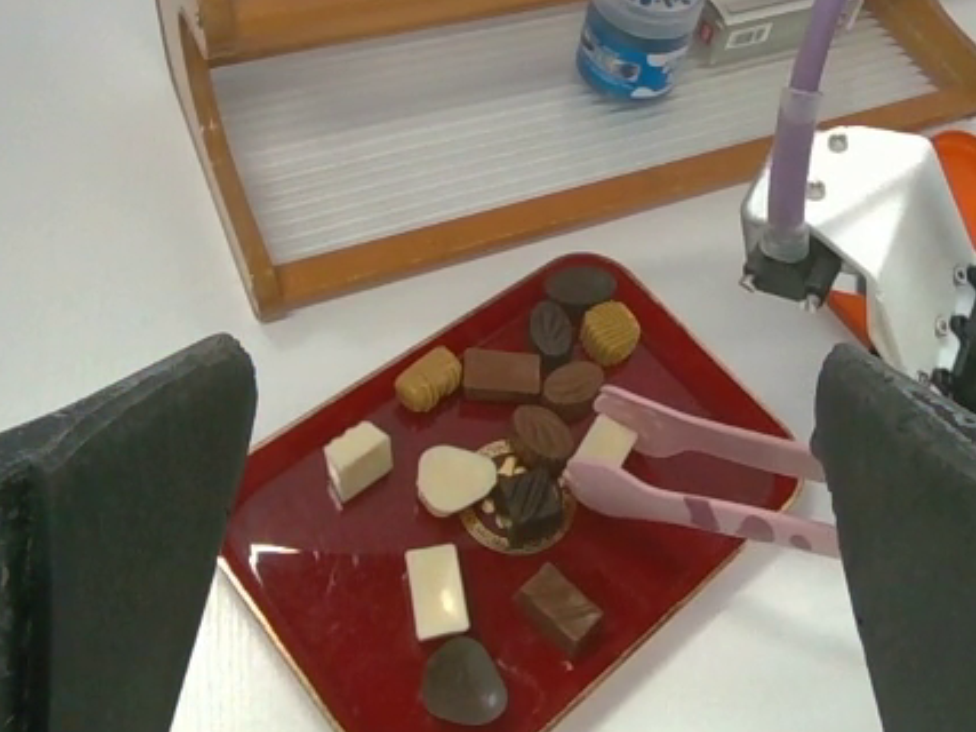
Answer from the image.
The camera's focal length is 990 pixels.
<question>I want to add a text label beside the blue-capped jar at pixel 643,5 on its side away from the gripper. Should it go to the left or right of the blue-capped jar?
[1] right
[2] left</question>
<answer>1</answer>
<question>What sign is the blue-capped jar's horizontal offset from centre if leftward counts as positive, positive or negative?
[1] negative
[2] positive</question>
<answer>1</answer>
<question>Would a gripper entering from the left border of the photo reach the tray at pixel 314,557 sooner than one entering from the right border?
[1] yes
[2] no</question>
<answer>1</answer>
